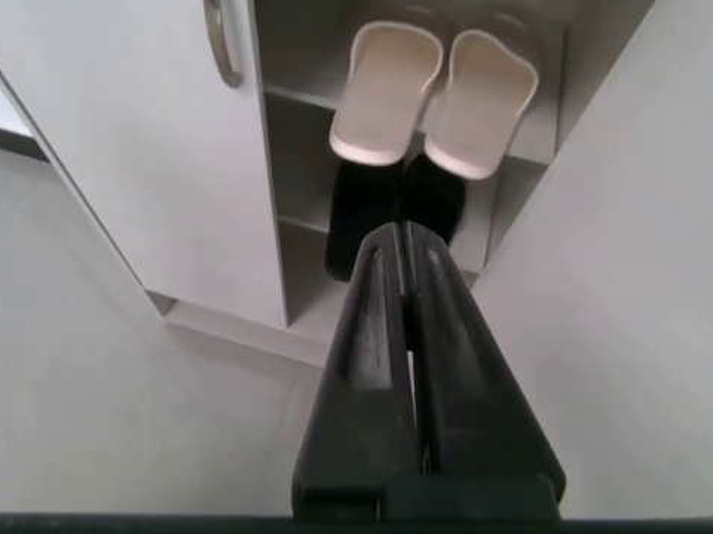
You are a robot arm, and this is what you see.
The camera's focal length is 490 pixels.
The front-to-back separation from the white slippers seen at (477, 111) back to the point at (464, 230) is 0.192 m.
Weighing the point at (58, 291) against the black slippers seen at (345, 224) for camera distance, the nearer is the black slippers seen at (345, 224).
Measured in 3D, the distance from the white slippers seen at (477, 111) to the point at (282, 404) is 0.782 m.
